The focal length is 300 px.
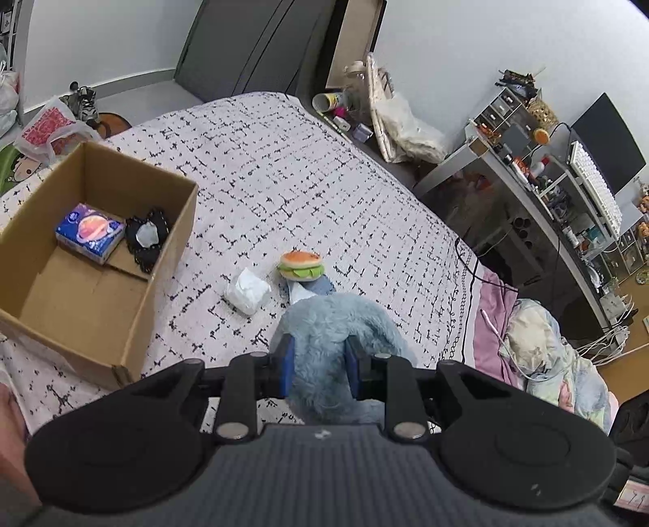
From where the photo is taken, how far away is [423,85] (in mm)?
935

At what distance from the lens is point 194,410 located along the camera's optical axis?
7.5 cm

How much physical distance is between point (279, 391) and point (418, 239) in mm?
553

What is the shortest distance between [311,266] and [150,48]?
1.507m

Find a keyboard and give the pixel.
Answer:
[594,183]

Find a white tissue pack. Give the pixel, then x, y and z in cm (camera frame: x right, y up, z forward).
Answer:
(248,292), at (-7.8, -2.4, 31.8)

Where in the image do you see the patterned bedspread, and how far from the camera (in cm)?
(284, 162), 52.6 cm

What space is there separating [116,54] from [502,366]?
70.07 inches

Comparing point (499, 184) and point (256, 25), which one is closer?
point (499, 184)

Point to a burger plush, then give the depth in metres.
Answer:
(300, 266), 0.347 metres

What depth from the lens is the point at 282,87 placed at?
116.3 centimetres

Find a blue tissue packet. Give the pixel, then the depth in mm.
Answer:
(90, 233), 246 mm

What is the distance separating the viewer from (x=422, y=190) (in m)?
0.901

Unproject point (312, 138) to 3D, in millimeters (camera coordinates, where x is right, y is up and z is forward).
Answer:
(-21, 291, 626)

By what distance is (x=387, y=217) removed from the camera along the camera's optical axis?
0.591 metres

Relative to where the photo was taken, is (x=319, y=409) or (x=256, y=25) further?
(x=256, y=25)

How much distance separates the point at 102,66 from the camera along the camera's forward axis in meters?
0.835

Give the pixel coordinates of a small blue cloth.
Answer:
(321, 287)

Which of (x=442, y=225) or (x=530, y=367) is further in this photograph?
(x=442, y=225)

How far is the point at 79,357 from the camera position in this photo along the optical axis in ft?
0.477

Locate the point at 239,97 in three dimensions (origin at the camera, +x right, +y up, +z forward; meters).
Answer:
(-0.185, 0.391, 0.585)

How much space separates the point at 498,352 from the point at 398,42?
3.575 ft

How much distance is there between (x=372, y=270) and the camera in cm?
46.8
